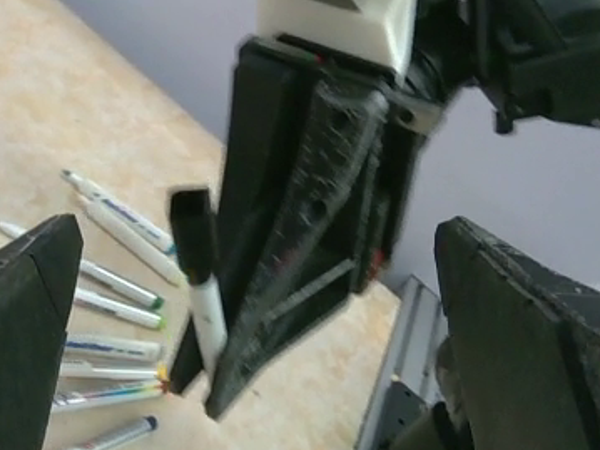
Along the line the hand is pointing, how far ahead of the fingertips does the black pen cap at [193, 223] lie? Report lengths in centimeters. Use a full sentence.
The forward distance from the fingertips along the approach axis to the black pen cap at [193, 223] is 2.1 centimeters.
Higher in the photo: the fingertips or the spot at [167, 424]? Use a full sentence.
The fingertips are higher in the photo.
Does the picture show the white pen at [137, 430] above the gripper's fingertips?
No.
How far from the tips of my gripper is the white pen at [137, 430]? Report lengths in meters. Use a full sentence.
The gap between the jaw tips and the white pen at [137, 430] is about 0.279 meters.
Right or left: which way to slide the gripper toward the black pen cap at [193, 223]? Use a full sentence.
Relative to my fingers, the black pen cap at [193, 223] is on my left.
